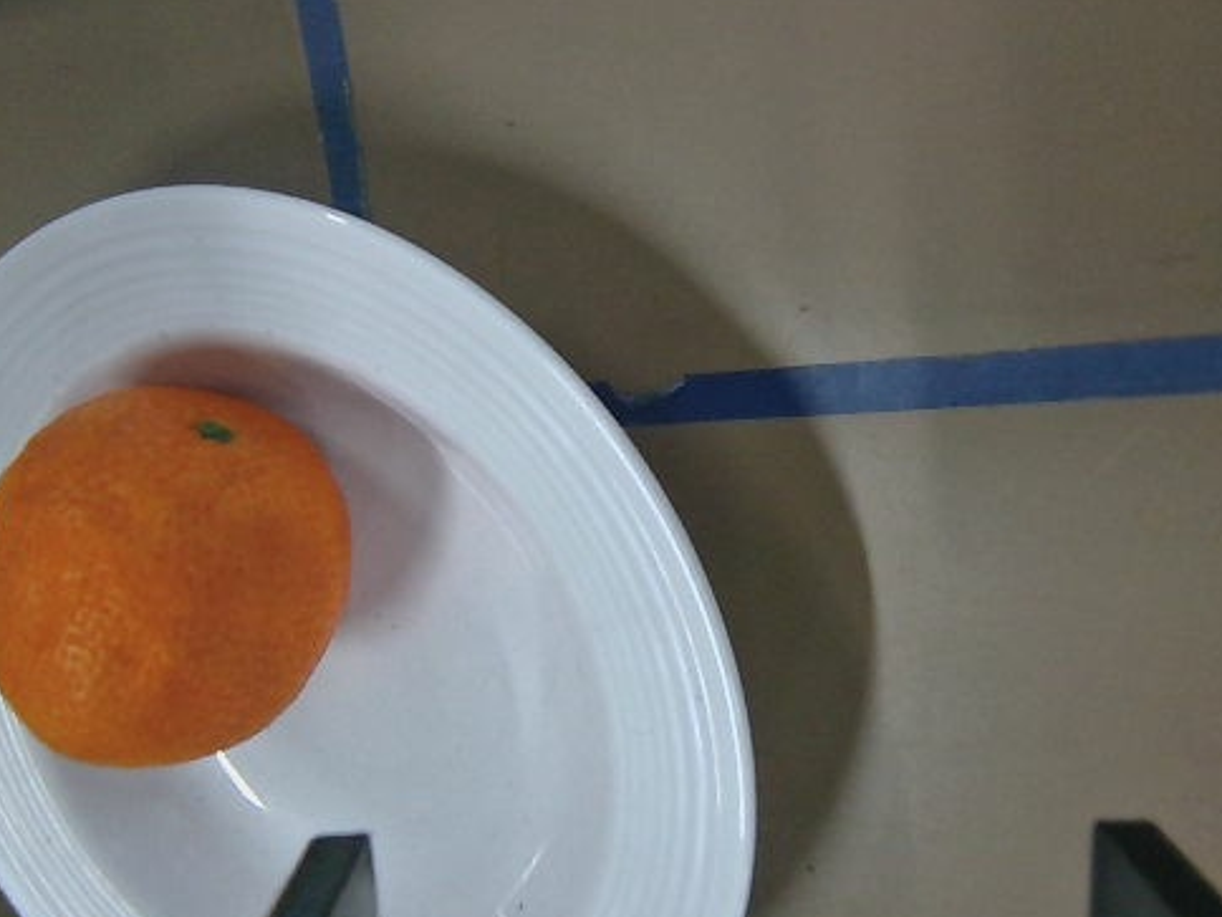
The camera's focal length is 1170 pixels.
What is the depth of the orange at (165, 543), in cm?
22.8
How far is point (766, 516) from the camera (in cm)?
23.2
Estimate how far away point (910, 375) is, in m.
0.215
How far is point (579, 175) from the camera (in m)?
0.229
